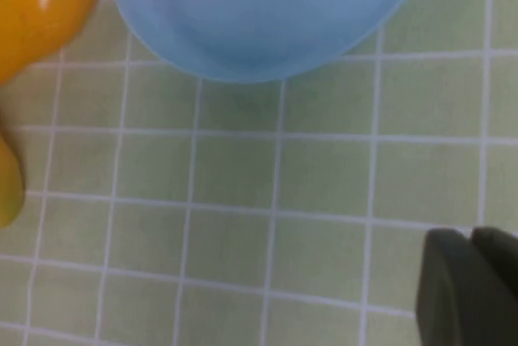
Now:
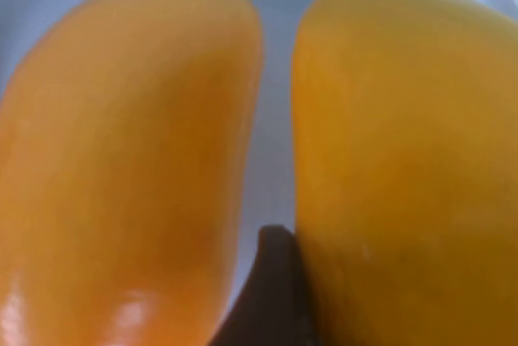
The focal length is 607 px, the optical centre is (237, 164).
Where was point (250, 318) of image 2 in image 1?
on the gripper
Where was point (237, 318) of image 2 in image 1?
on the gripper
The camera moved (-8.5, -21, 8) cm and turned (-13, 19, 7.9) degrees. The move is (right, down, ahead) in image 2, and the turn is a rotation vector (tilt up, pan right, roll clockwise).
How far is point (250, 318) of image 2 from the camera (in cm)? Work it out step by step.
Match in image 1: it moves with the camera, so can't triangulate
Depth ≈ 8.0 cm
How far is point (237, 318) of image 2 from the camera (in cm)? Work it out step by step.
Match in image 1: it moves with the camera, so can't triangulate
Depth ≈ 8.1 cm
